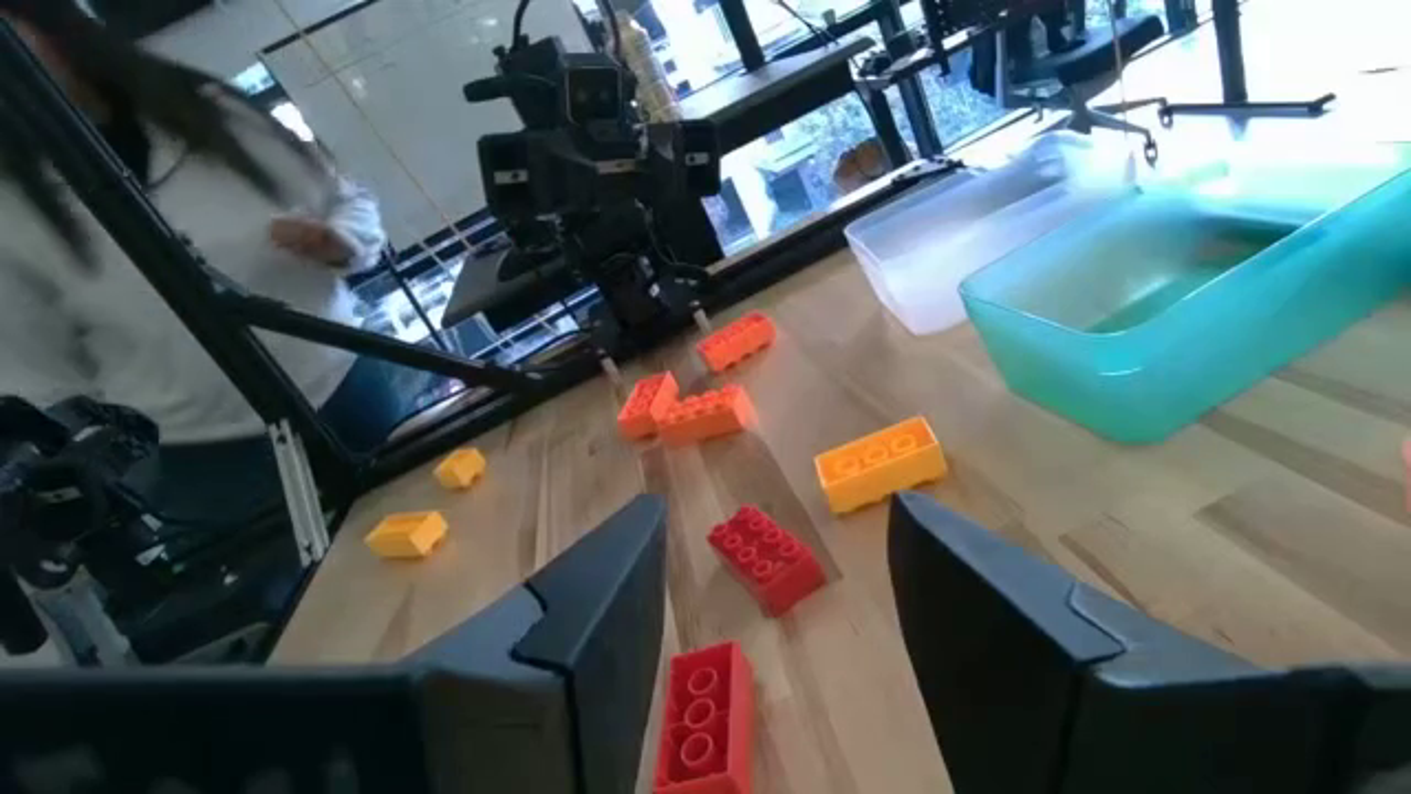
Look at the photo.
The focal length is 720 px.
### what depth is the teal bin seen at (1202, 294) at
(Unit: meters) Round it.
approximately 0.30 meters

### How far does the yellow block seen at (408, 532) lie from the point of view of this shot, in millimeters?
approximately 555 millimeters

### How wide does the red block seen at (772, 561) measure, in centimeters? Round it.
approximately 3 centimeters

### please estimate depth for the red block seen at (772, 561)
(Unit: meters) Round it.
approximately 0.35 meters

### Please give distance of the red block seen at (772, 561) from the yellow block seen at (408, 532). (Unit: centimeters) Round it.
approximately 34 centimeters

